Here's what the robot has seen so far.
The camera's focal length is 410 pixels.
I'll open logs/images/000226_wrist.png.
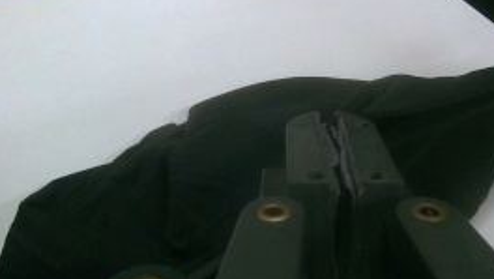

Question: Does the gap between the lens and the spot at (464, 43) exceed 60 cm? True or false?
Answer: false

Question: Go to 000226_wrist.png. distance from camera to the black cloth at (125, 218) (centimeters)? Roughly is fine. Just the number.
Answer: 21

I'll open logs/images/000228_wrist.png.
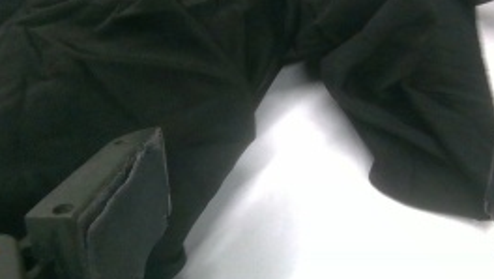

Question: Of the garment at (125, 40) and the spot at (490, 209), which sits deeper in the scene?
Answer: garment at (125, 40)

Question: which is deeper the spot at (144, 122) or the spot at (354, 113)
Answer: spot at (354, 113)

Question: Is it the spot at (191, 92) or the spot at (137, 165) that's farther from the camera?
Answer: spot at (191, 92)

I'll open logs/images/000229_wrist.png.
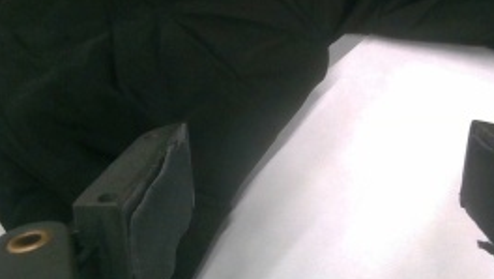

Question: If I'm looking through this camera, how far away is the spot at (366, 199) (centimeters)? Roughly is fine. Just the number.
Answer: 15

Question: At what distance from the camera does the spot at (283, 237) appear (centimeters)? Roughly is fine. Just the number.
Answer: 14

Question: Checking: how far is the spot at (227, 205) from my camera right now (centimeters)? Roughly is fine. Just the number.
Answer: 14

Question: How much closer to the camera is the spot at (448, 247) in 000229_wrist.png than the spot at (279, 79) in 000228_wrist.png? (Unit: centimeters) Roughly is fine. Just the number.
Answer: 4

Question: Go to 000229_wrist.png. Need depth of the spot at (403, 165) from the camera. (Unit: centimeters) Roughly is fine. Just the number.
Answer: 16

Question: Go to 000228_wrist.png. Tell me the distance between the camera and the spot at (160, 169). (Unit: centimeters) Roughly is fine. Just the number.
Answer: 10

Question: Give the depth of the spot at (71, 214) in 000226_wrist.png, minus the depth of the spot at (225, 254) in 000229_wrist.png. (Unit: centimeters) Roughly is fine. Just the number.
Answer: 7

